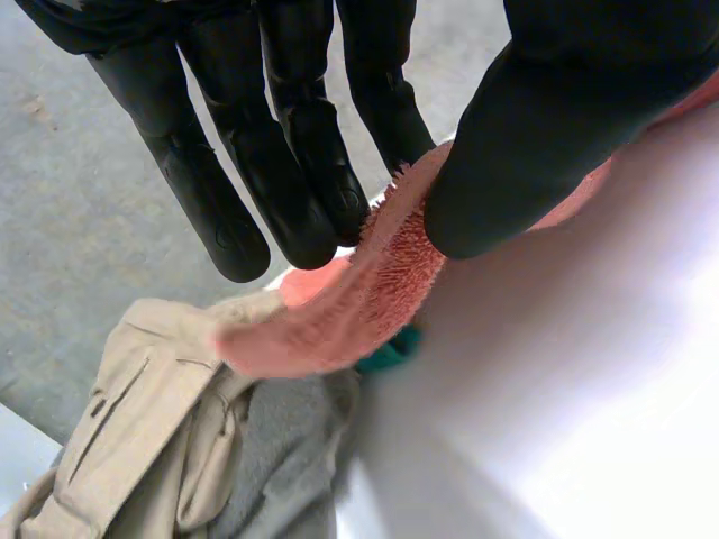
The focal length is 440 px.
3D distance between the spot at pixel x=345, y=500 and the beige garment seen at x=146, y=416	15.4 centimeters.
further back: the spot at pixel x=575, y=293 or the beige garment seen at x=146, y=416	The spot at pixel x=575, y=293.
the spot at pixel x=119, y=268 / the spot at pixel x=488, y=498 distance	62.6 centimeters.
